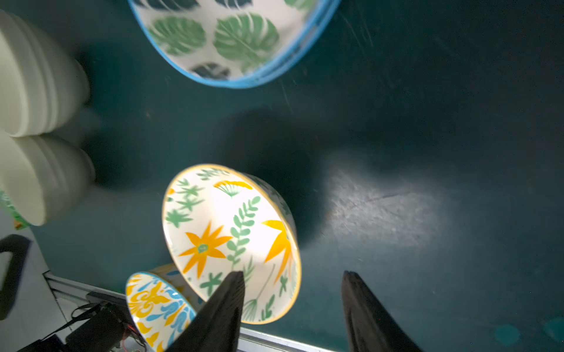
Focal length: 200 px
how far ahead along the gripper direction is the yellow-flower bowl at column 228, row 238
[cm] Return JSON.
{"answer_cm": 8}

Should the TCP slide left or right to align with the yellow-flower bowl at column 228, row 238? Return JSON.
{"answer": "left"}

